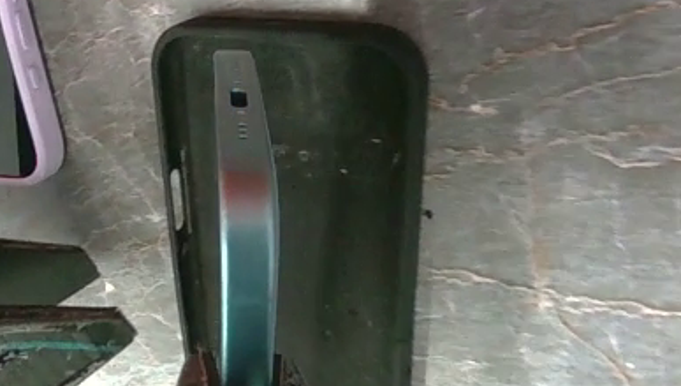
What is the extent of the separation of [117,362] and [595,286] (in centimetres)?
17.8

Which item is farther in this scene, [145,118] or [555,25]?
[145,118]

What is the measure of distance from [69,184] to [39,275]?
33 millimetres

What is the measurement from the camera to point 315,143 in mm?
208

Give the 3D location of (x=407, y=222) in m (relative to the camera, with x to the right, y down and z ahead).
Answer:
(0.017, 0.008, 0.206)

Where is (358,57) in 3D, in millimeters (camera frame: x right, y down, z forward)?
(4, -33, 194)

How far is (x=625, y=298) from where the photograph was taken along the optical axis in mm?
196

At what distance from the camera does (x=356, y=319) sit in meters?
0.226

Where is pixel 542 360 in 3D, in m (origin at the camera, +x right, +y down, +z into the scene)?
(0.055, 0.046, 0.212)

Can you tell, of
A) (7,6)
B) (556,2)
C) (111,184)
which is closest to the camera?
(556,2)

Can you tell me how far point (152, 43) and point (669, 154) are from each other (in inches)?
5.44

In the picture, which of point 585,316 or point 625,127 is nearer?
point 625,127

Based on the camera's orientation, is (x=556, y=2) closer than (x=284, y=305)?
Yes

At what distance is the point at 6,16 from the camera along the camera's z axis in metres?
0.220

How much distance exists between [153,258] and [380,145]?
0.097 m

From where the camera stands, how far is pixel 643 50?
0.174m

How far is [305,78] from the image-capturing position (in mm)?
203

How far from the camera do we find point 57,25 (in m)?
0.230

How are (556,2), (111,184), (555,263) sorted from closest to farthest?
(556,2), (555,263), (111,184)

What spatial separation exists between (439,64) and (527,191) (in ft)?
0.125

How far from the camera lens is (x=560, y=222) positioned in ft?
0.639

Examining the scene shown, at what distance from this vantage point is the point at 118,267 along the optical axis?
26.2 cm

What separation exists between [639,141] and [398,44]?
59mm
